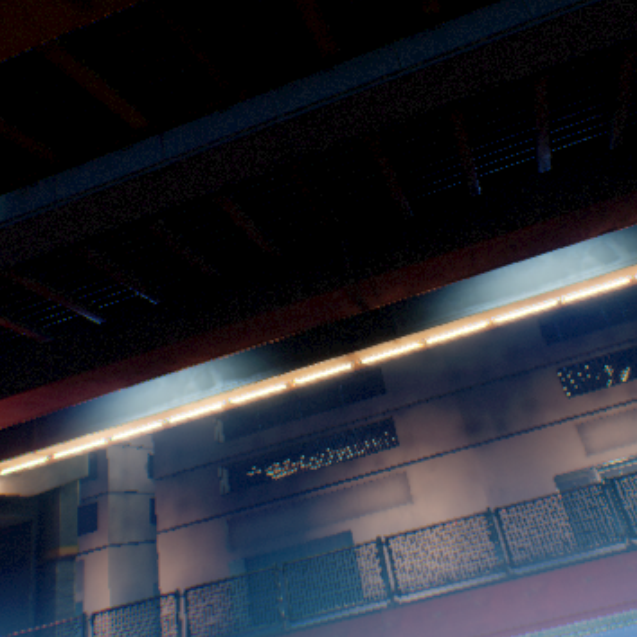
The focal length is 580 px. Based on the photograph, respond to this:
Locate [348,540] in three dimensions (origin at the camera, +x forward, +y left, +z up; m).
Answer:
(35.85, -1.93, -12.42)

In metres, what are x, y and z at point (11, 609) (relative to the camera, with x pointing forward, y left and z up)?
(26.45, 12.18, -11.29)

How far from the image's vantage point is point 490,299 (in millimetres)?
18344

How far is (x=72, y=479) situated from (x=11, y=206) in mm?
17256

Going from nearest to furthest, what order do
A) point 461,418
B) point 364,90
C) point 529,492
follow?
point 364,90 < point 529,492 < point 461,418

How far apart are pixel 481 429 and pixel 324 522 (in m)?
10.3

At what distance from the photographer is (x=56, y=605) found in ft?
86.7

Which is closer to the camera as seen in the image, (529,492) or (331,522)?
(529,492)

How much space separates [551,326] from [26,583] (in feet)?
93.1

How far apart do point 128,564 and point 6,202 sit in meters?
31.3

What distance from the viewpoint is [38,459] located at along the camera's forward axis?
24.0 metres

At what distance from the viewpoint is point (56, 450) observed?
2342cm

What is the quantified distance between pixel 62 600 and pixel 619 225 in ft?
85.1

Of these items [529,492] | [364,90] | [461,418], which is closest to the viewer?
[364,90]

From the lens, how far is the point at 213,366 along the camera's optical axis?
21.2 m

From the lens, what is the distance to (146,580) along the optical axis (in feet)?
134

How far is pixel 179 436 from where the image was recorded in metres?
39.2

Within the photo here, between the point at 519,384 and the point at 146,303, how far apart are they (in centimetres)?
2334

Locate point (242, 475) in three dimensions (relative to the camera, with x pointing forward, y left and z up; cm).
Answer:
(3819, 452, -929)

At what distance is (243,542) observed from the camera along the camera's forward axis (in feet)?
119

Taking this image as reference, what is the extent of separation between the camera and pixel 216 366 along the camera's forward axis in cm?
2115

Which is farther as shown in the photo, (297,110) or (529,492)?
(529,492)
